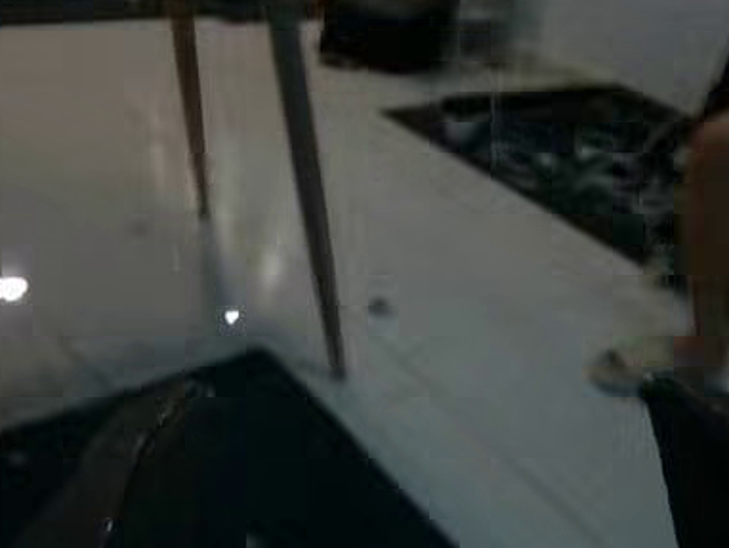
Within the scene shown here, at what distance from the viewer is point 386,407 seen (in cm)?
115.5

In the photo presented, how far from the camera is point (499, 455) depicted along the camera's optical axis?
1.100m

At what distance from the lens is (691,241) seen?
3.918ft

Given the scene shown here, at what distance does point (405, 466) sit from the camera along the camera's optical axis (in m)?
1.058

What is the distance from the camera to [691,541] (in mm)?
97

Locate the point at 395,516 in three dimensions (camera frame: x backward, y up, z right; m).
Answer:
(-0.984, -0.307, 0.040)

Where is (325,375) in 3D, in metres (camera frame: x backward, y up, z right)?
(-1.198, -0.155, -0.060)

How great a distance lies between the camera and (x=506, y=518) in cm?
100.6

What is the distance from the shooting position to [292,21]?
97.0 cm

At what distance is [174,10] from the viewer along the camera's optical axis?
1.280 meters

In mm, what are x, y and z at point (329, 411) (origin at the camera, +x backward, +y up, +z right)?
(-1131, -199, -52)

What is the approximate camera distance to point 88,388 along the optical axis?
111.0 cm
